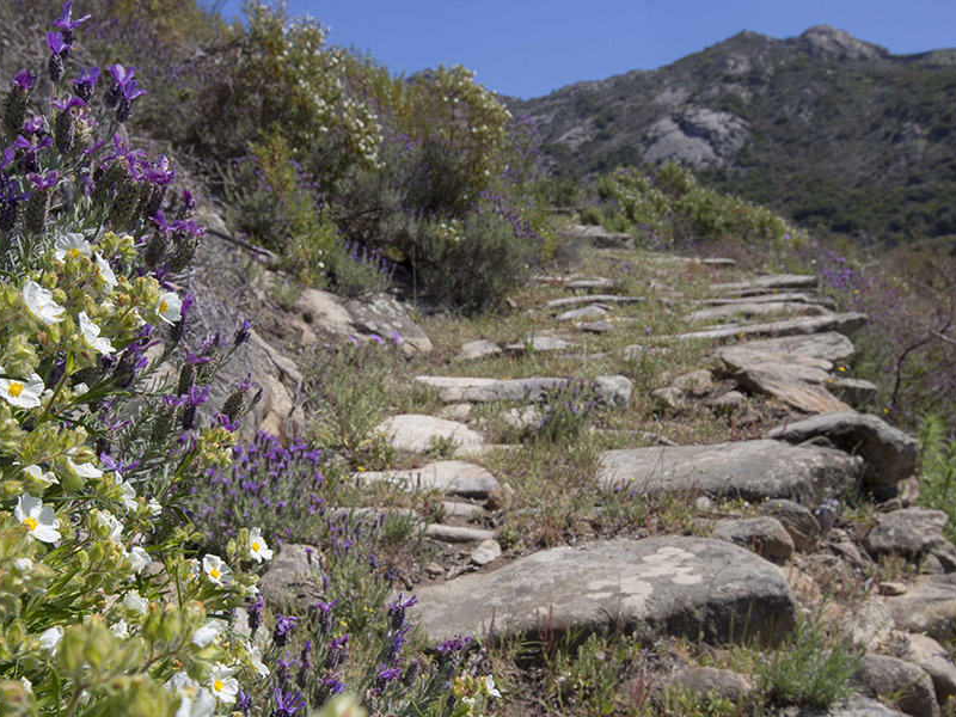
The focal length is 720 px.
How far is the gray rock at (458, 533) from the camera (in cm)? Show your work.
Endpoints: (421, 529), (495, 538)
Real size ≈ 34.4 cm
Apparent size = √((495 − 421)² + (538 − 529)²) = 75 px
Depth = focal length × real size / apparent size = 720 × 34.4 / 75 = 330.2 cm
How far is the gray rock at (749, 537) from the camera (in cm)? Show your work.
Endpoints: (717, 521), (793, 553)
Real size ≈ 40.4 cm
Apparent size = √((793 − 717)² + (553 − 521)²) = 82 px
Depth = focal length × real size / apparent size = 720 × 40.4 / 82 = 354.7 cm
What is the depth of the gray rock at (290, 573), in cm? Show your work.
Endpoints: (290, 544), (290, 610)
Real size ≈ 24.7 cm
Apparent size = 610 − 544 = 66 px
Depth = focal length × real size / apparent size = 720 × 24.7 / 66 = 269.5 cm
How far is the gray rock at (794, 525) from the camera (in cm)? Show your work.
Endpoints: (767, 500), (813, 550)
Real size ≈ 35.6 cm
Apparent size = √((813 − 767)² + (550 − 500)²) = 68 px
Depth = focal length × real size / apparent size = 720 × 35.6 / 68 = 376.9 cm
